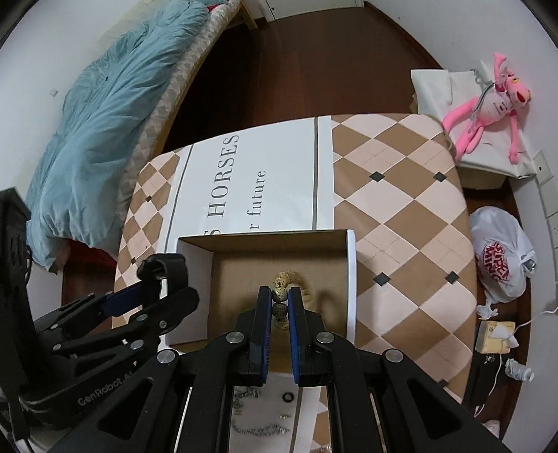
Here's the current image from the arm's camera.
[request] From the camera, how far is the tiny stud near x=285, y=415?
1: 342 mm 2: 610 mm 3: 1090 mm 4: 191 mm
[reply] 4
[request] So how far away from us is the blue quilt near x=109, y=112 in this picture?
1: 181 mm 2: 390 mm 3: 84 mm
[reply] 2
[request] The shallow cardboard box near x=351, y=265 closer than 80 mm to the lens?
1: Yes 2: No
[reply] 2
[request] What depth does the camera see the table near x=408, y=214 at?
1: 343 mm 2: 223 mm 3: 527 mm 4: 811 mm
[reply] 2
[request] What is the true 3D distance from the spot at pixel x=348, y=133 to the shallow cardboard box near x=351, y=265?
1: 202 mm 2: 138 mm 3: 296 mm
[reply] 1
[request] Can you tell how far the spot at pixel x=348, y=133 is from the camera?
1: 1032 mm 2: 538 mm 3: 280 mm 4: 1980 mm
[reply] 3
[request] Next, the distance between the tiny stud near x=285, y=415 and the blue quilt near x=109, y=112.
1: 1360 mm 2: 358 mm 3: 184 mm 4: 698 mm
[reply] 4
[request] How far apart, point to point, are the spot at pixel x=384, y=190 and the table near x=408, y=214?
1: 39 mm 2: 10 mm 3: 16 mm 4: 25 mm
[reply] 1
